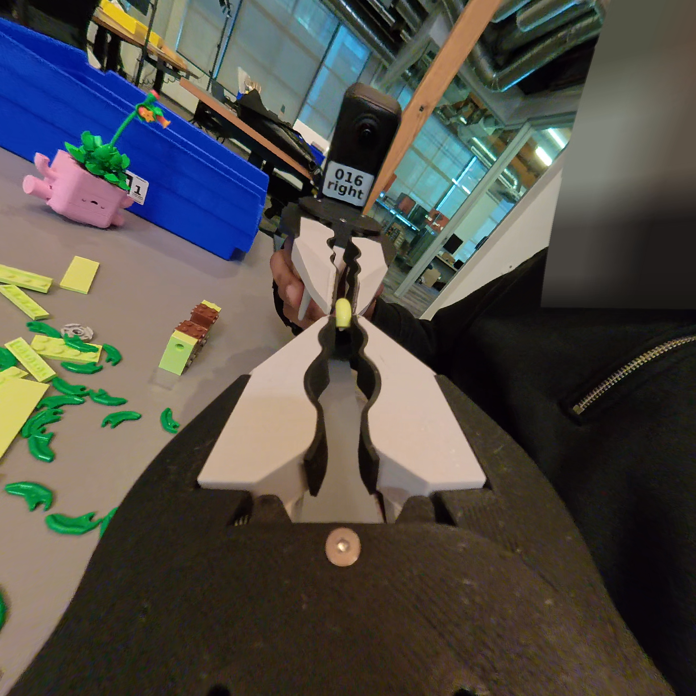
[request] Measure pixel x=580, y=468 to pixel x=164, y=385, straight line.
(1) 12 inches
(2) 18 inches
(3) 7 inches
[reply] 1
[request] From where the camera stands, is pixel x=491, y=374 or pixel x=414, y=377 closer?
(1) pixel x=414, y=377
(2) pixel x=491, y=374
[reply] 1
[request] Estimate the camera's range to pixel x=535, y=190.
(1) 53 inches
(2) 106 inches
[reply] 2
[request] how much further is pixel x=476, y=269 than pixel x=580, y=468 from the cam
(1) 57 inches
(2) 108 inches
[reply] 2
